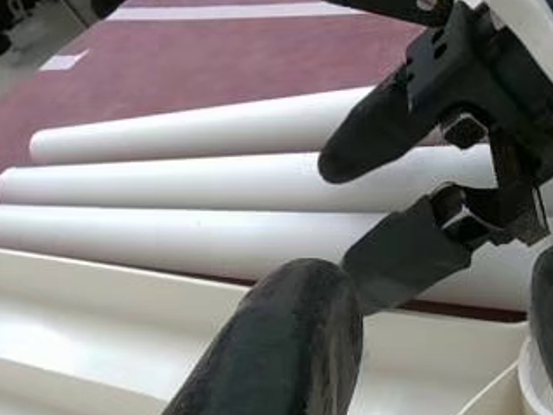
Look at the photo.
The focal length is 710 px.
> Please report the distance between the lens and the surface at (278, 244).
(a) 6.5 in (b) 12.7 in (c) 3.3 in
b
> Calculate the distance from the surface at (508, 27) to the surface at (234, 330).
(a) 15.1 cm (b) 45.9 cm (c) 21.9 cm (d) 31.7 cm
a
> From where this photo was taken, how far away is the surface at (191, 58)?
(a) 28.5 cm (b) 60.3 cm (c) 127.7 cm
b
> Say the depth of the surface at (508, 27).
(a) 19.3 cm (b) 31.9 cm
a
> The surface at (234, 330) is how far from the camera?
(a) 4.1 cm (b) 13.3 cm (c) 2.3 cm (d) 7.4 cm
d
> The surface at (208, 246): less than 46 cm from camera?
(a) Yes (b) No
a
